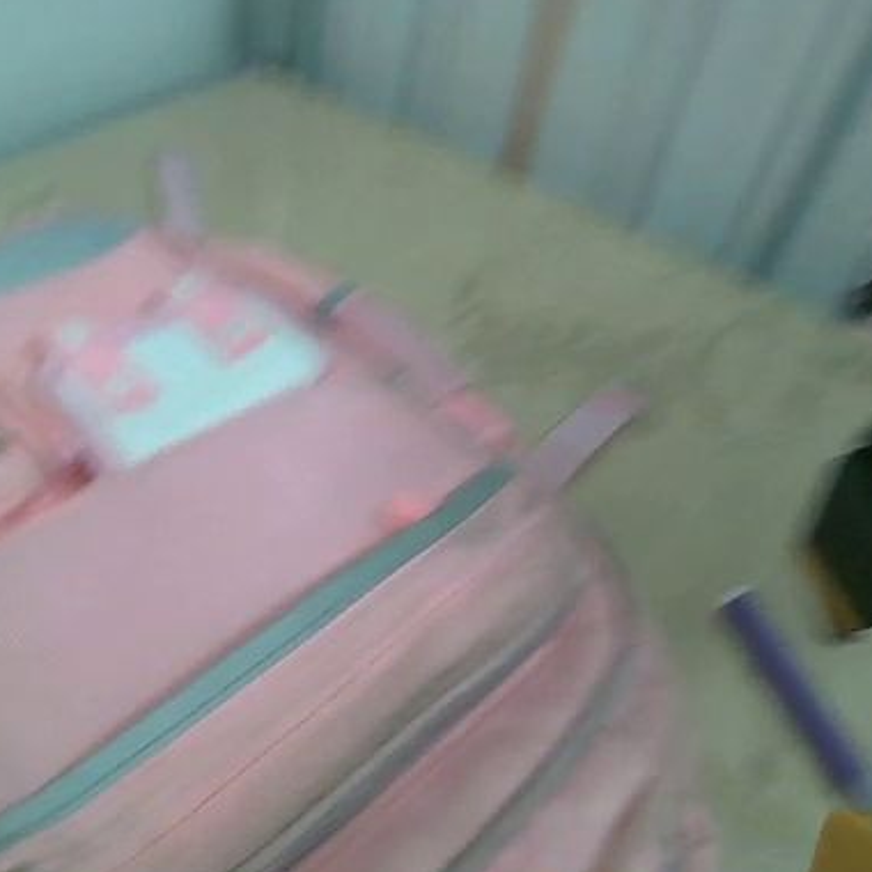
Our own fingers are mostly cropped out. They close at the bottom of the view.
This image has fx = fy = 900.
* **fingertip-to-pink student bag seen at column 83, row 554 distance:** 215 mm
